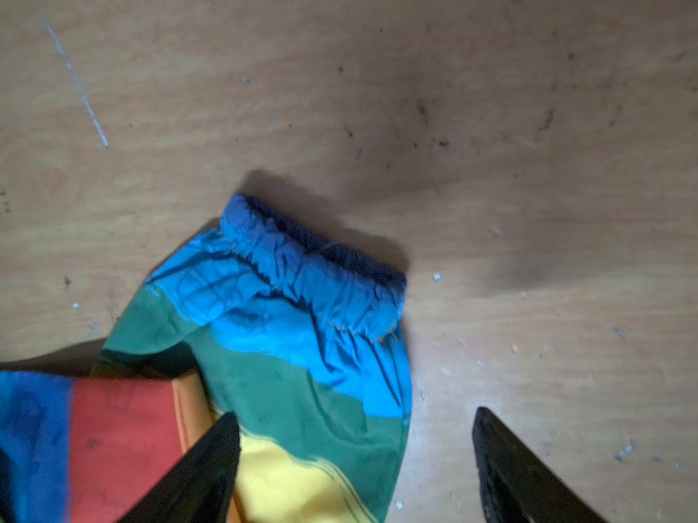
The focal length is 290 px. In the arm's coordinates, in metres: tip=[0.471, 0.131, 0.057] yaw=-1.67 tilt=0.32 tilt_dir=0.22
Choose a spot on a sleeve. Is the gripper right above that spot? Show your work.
Sleeve: pixel (302, 390)
Where the gripper would land: (355, 373)
Offset right in the image ≈ -0.026 m
Offset up in the image ≈ -0.013 m
Image right, in the arm's axes = (cos(yaw), sin(yaw)) = (cos(-1.67), sin(-1.67)) = (-0.099, -0.995)
Image up, in the arm's axes = (-sin(yaw), cos(yaw)) = (0.995, -0.099)
Move = offset right × image right + offset up × image up = -0.026 × (-0.099, -0.995) + (-0.013) × (0.995, -0.099) = (-0.010, 0.027) m
New position = tip + move = (0.471, 0.131) + (-0.010, 0.027) = (0.461, 0.158) m
Distance to move = √((-0.010)² + 0.027²) = 0.029 m
Lined up (within 0.02 m)? 0.029 ≥ 0.02, so no
